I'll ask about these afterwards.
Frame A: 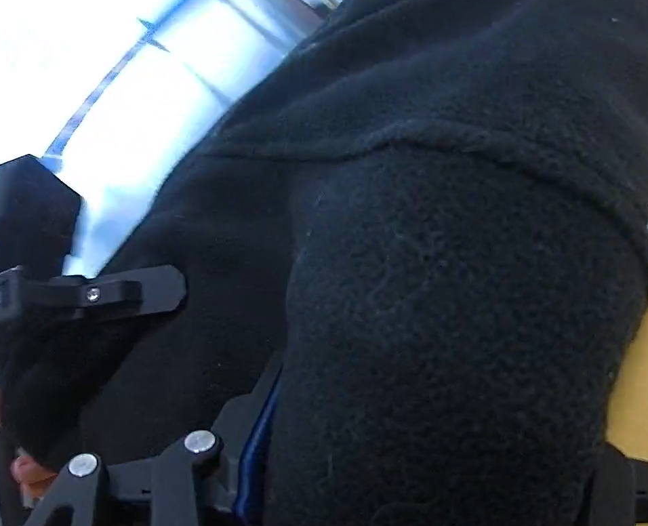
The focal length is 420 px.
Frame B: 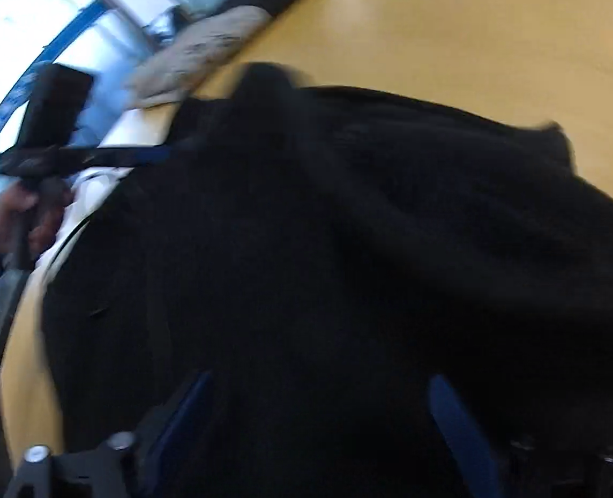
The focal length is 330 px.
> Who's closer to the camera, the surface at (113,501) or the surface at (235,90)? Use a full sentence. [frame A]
Of the surface at (113,501) and the surface at (235,90), the lower depth value goes to the surface at (113,501).
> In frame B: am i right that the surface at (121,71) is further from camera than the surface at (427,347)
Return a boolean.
True
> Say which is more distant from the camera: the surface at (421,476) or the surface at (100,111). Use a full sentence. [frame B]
Of the surface at (421,476) and the surface at (100,111), the more distant from the viewpoint is the surface at (100,111).
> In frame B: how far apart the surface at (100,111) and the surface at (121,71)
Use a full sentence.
The segment joining the surface at (100,111) and the surface at (121,71) has a length of 231 millimetres.
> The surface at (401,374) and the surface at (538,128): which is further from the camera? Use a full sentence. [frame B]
Out of the surface at (401,374) and the surface at (538,128), the one further from the camera is the surface at (538,128).
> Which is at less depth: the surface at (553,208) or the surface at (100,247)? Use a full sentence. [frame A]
Of the two, the surface at (553,208) and the surface at (100,247), the one nearest the camera is the surface at (553,208).
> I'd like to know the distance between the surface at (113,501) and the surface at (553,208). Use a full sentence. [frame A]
The segment joining the surface at (113,501) and the surface at (553,208) has a length of 112 millimetres.
